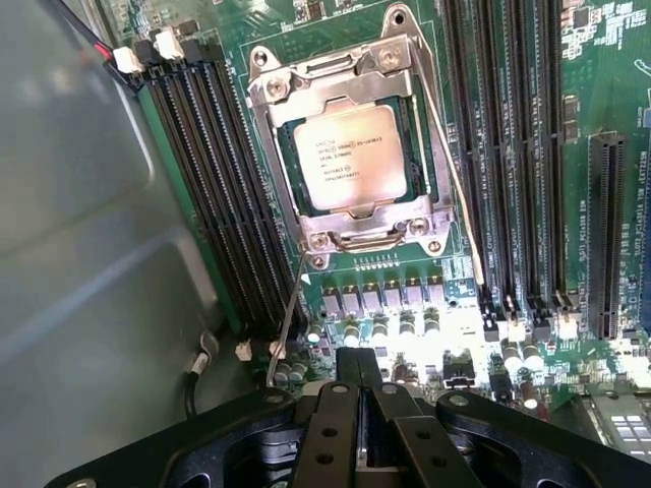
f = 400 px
Depth comparison between the green motherboard at pixel (600, 60) and the spot at pixel (610, 378): which is farther?
The spot at pixel (610, 378)

the spot at pixel (292, 346) further from lens than the cpu at pixel (344, 159)
Yep

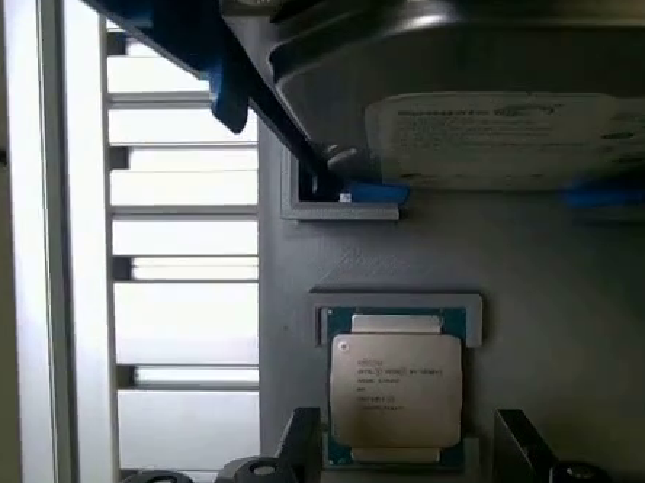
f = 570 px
Depth comparison between the cpu at pixel (395, 392) and the spot at pixel (25, 298): which is farther?
The spot at pixel (25, 298)

